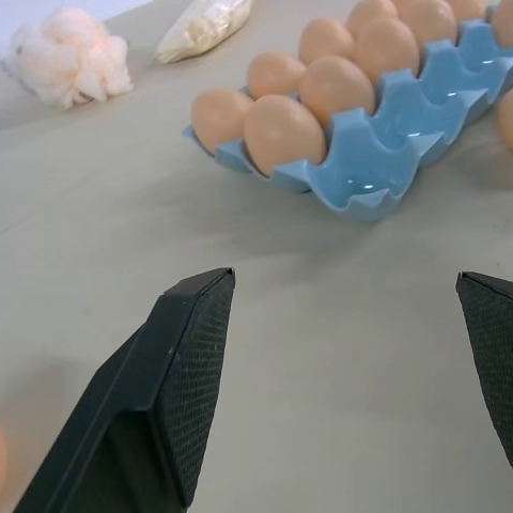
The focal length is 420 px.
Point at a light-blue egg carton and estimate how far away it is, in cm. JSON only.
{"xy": [377, 152], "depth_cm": 21.4}
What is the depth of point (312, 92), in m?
0.22
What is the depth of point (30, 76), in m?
0.40
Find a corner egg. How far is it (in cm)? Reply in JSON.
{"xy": [387, 47], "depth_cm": 24.8}
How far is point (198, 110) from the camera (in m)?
0.23
